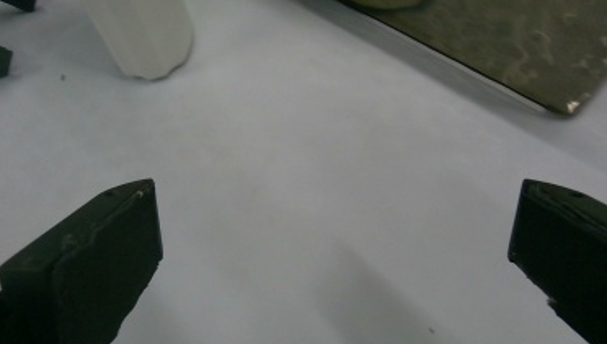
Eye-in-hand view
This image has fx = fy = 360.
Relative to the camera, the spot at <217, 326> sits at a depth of 14.3 centimeters.
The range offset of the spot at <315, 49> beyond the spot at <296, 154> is 4.7 centimeters.
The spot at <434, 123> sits 19.4 centimeters from the camera.
